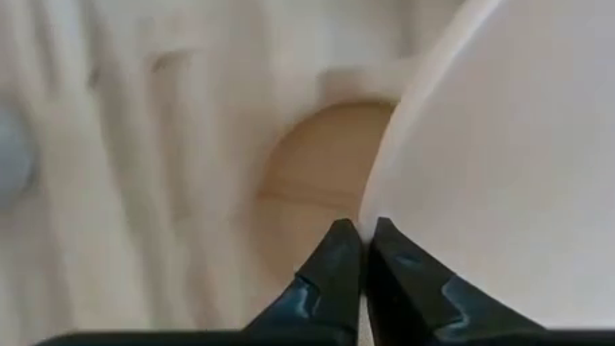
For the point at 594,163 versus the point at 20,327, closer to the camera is the point at 594,163.
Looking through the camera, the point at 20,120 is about 31.6cm away.
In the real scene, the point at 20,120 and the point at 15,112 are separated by 0.8cm, point to point.
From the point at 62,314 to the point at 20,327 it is 3.4cm.
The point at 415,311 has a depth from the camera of 6.4cm.
